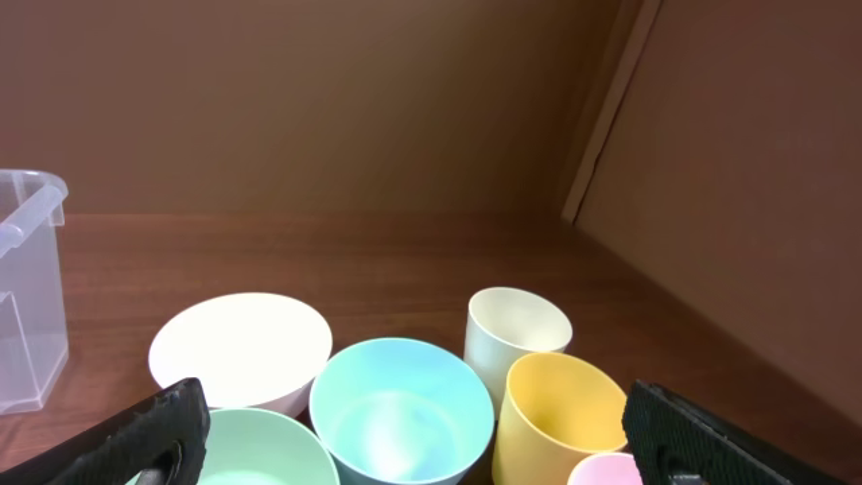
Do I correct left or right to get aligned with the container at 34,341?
Left.

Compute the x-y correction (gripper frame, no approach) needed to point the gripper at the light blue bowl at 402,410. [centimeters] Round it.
2 cm left, then 18 cm down.

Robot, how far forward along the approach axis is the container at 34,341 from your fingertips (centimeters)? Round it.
Approx. 15 cm.

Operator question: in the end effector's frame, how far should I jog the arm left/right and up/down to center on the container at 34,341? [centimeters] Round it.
25 cm left, then 10 cm down.

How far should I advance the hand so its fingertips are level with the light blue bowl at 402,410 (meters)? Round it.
Approx. 0.18 m.

